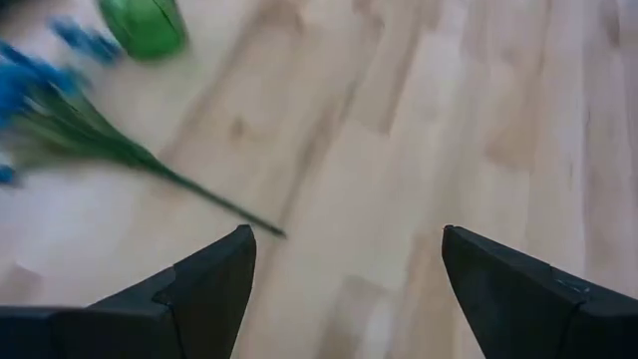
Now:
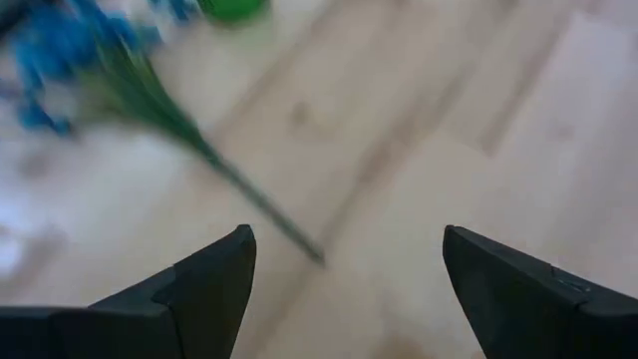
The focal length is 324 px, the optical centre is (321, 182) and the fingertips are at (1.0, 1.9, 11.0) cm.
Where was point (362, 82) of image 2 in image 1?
[282, 95]
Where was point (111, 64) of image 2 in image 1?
[47, 107]
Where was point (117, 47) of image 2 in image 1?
[49, 91]
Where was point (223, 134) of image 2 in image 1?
[173, 155]
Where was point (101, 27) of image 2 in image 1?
[31, 71]
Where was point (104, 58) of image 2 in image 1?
[39, 102]
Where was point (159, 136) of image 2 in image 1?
[112, 166]
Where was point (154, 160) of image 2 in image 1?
[112, 187]
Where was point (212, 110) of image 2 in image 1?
[158, 135]
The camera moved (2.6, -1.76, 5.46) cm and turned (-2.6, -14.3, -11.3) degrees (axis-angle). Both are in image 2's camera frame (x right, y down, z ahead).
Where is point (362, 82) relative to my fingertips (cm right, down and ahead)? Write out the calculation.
Match in image 1: (282, 95)
Lens distortion: small
With the camera's turn undone = (282, 95) rotated by (2.6, 14.3, 11.3) degrees = (383, 80)
Disparity in x = 383 - 362 = 21 px
Pixels from centre = 383 - 321 = 62 px
Depth = (focal length * move right - pixels from centre * move ahead) / disparity = (324 * 2.6 - 62 * 5.46) / 21 = (842.4 - 338.52) / 21 = 503.88 / 21 = 24.0 cm
Right of the camera = (x - centre x) * depth / focal length = (362 - 321) * 24.0 / 324 = 3.0 cm
Down from the camera = (y - centre y) * depth / focal length = (82 - 182) * 24.0 / 324 = -7.4 cm
Offset = (right, down, depth) - fingertips = (3.0, -7.4, 24.0) - (1.0, 1.9, 11.0) = (2.0, -9.3, 13.0) cm
Between the fingers? no
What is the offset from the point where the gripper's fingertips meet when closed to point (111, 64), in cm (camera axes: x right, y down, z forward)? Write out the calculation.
Match in image 1: (47, 107)
Lens distortion: small
With the camera's turn undone = (47, 107) rotated by (2.6, 14.3, 11.3) degrees = (178, 65)
Disparity in x = 178 - 111 = 67 px
Pixels from centre = 178 - 321 = -143 px
Depth = (focal length * move right - pixels from centre * move ahead) / disparity = (324 * 2.6 - (-143) * 5.46) / 67 = (842.4 - (-780.78)) / 67 = 1623.18 / 67 = 24.2 cm
Right of the camera: about -16.0 cm
Down from the camera: about -9.0 cm
Offset = (right, down, depth) - fingertips = (-16.0, -9.0, 24.2) - (1.0, 1.9, 11.0) = (-17.0, -10.9, 13.2) cm
Between the fingers? no
